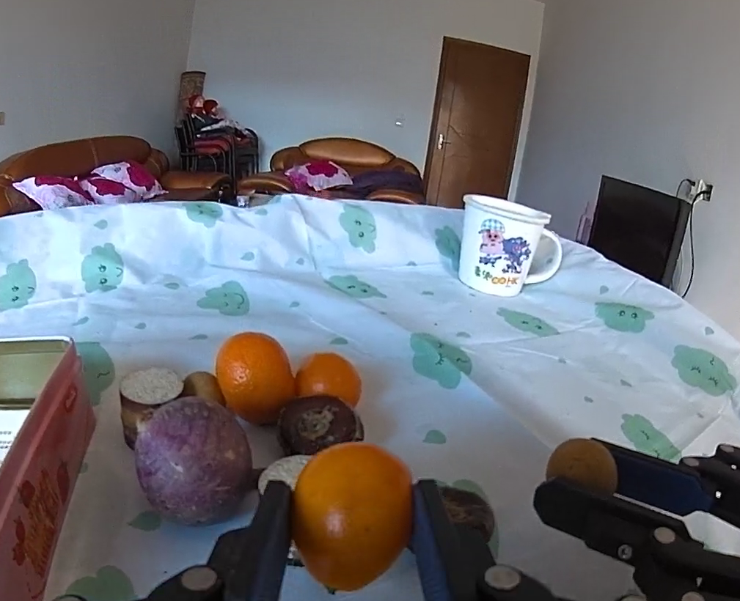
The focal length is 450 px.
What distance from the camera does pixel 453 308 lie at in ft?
1.35

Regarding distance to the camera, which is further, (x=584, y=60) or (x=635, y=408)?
(x=584, y=60)

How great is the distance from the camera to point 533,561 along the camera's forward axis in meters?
0.15

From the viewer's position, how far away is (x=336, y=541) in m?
0.09

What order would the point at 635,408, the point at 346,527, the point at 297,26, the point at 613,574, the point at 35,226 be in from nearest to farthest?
the point at 346,527 → the point at 613,574 → the point at 635,408 → the point at 35,226 → the point at 297,26

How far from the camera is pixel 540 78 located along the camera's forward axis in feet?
12.49

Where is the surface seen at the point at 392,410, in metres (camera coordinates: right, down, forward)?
(0.013, 0.062, 0.249)

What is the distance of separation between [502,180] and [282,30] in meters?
2.69

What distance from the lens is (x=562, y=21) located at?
324.5cm

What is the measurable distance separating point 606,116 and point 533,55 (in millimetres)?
1801

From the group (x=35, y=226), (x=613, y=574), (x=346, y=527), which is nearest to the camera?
(x=346, y=527)

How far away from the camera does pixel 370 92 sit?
4105 millimetres

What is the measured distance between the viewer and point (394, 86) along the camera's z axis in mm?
4084

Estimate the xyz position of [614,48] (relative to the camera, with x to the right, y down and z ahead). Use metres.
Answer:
(1.640, -1.804, 2.376)

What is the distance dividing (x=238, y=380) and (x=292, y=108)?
14.777 feet

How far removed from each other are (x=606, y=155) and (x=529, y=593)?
123.06 inches

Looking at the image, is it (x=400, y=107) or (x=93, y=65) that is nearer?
(x=93, y=65)

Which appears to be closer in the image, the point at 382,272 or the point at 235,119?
the point at 382,272

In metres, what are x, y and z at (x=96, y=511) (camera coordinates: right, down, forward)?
(-0.115, 0.083, 0.146)

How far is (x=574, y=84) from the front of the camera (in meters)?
3.08

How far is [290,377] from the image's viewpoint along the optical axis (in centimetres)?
21.8

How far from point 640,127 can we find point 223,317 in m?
2.68

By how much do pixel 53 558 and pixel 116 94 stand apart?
4022mm
